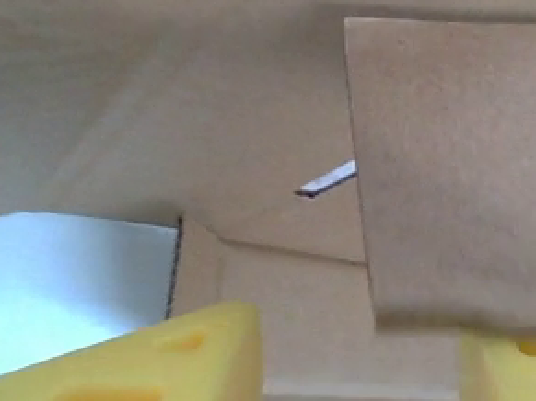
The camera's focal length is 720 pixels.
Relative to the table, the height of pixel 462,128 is 14 cm.
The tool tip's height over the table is 13 cm.
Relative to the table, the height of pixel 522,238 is 15 cm.
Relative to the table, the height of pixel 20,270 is 0 cm.
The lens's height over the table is 21 cm.
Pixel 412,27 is 14 cm above the table.
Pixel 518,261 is 15 cm above the table.
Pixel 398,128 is 14 cm above the table.
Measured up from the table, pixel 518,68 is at 15 cm.
